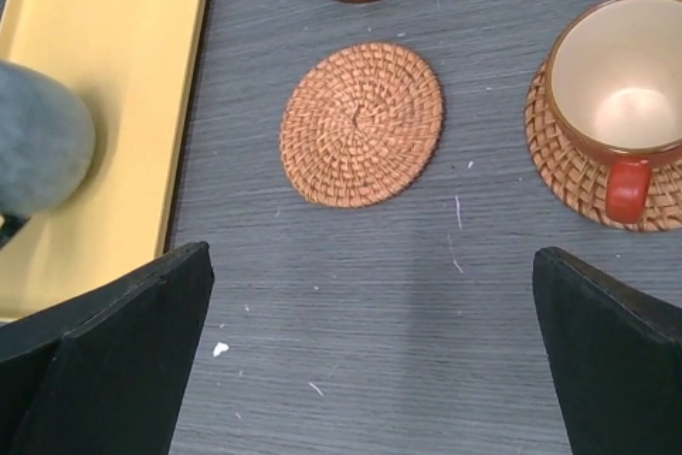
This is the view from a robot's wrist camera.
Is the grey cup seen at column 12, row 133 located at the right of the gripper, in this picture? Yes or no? no
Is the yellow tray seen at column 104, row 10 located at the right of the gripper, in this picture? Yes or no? no
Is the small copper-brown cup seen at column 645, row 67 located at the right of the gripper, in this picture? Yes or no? yes
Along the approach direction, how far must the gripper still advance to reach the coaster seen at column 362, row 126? 14.1 cm
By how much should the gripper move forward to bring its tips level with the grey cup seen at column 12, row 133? 15.1 cm
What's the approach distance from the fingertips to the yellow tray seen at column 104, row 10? 30.5 cm
